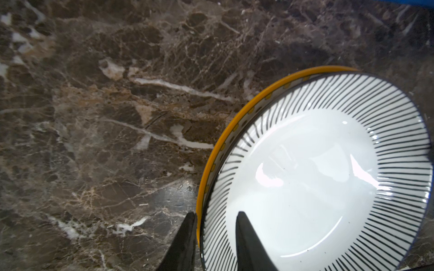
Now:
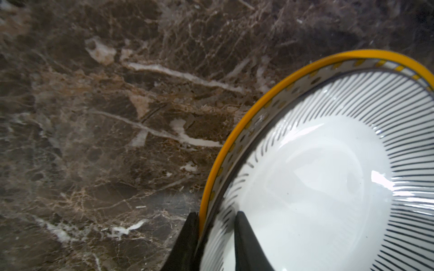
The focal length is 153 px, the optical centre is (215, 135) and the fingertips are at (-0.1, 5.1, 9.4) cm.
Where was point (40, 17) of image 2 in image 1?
[63, 43]
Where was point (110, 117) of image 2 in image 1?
[118, 124]
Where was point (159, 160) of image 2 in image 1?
[160, 161]
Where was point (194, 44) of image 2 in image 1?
[190, 62]
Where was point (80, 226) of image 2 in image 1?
[88, 223]
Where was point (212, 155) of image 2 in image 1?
[207, 156]
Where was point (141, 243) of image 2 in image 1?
[143, 239]
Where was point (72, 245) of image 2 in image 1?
[80, 242]
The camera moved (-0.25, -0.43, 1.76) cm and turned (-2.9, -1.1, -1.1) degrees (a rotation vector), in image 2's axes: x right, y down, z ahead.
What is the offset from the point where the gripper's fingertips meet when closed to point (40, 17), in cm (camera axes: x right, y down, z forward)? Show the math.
Same point in image 1: (63, 43)
Lens distortion: small
With the camera's turn undone = (63, 43) rotated by (2.9, 1.1, 1.1) degrees = (66, 31)
Disparity in x = 66 - 40 = 26 px
Pixels from centre = 66 - 215 = -149 px
Depth = (focal length · move right - pixels from centre · move ahead) / disparity = (153 · (-0.25) - (-149) · 1.76) / 26 = (-38.25 - (-262.24)) / 26 = 223.99 / 26 = 8.6 cm
Right of the camera ≈ -9.9 cm
Down from the camera ≈ -6.3 cm
Offset = (right, down, depth) - fingertips = (-9.9, -6.3, 8.6) - (-0.1, 5.1, 9.4) = (-9.8, -11.4, -0.8) cm
Between the fingers? no
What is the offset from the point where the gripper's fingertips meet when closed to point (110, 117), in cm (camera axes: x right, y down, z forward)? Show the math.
Same point in image 1: (118, 124)
Lens distortion: small
With the camera's turn undone = (118, 124) rotated by (2.9, 1.1, 1.1) degrees = (122, 115)
Disparity in x = 122 - 110 = 12 px
Pixels from centre = 122 - 215 = -93 px
Depth = (focal length · move right - pixels from centre · move ahead) / disparity = (153 · (-0.25) - (-93) · 1.76) / 12 = (-38.25 - (-163.68)) / 12 = 125.43 / 12 = 10.5 cm
Right of the camera = (x - centre x) · depth / focal length = (110 - 215) · 10.5 / 153 = -7.2 cm
Down from the camera = (y - centre y) · depth / focal length = (117 - 135) · 10.5 / 153 = -1.2 cm
Offset = (right, down, depth) - fingertips = (-7.2, -1.2, 10.5) - (-0.1, 5.1, 9.4) = (-7.1, -6.3, 1.1) cm
Between the fingers? no
